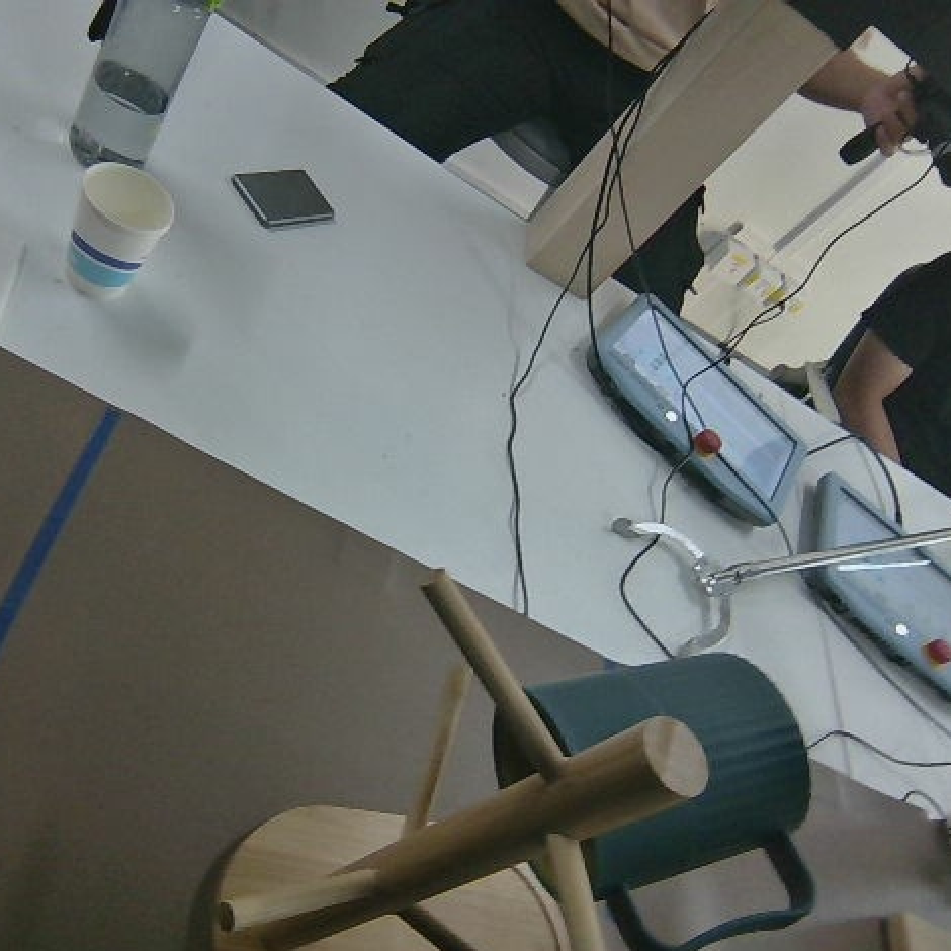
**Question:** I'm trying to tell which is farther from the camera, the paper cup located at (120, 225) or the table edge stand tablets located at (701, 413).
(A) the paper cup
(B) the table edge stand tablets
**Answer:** B

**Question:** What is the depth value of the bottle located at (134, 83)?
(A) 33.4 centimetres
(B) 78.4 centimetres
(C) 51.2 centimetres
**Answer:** B

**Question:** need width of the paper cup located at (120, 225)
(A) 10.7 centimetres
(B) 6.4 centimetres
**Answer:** B

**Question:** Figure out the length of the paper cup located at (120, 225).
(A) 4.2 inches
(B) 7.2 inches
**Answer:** A

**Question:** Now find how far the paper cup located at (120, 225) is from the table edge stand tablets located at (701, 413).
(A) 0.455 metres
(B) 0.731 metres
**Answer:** B

